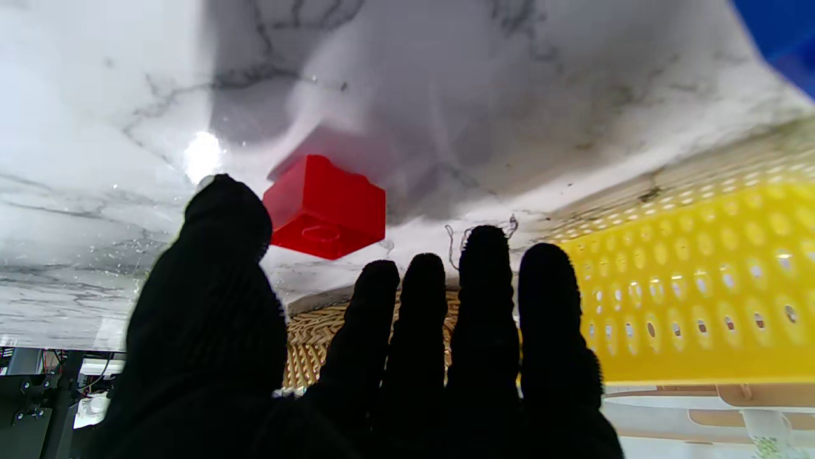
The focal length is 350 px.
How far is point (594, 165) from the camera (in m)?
0.119
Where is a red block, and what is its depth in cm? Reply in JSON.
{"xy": [323, 203], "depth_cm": 10.5}
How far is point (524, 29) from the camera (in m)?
0.073
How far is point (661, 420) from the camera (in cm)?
54.7
